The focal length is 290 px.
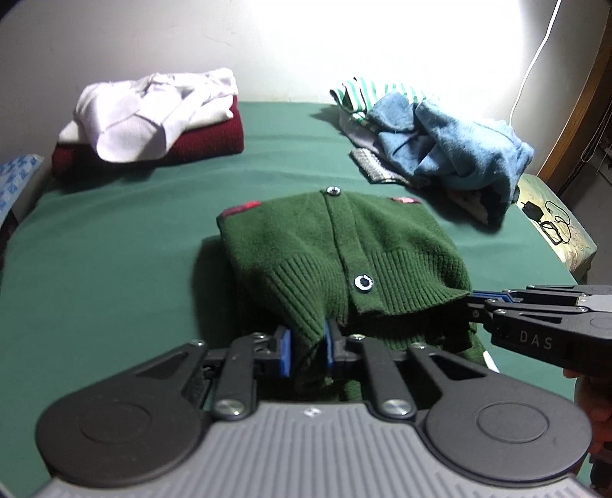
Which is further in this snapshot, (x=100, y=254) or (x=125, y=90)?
(x=125, y=90)

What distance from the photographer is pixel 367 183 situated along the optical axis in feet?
1.21

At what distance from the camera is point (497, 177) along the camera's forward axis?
314mm

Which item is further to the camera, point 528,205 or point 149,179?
point 528,205

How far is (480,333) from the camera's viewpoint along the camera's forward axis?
0.24 meters

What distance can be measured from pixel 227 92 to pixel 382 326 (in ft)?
1.12

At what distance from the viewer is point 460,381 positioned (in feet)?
0.21

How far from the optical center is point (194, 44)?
14.95 inches

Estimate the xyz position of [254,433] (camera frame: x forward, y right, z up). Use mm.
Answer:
(52, -13, -38)

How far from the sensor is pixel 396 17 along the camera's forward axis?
1.437 feet

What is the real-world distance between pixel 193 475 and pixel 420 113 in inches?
17.97

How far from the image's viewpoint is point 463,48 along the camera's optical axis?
0.52 meters

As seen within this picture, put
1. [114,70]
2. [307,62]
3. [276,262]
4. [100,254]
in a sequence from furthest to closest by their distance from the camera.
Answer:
[307,62], [114,70], [100,254], [276,262]

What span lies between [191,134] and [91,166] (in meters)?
0.14

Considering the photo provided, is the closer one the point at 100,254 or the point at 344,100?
the point at 100,254

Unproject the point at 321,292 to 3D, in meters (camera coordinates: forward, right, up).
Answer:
(0.147, 0.003, -0.019)

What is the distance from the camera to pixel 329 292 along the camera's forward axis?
0.499ft

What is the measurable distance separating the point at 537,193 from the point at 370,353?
119.3 cm

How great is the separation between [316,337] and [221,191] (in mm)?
231

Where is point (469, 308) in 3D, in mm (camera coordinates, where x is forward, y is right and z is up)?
(170, 104, -36)

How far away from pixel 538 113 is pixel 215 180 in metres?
1.18

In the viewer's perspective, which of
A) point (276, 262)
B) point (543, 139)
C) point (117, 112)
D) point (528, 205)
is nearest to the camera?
point (276, 262)

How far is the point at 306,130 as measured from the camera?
449mm
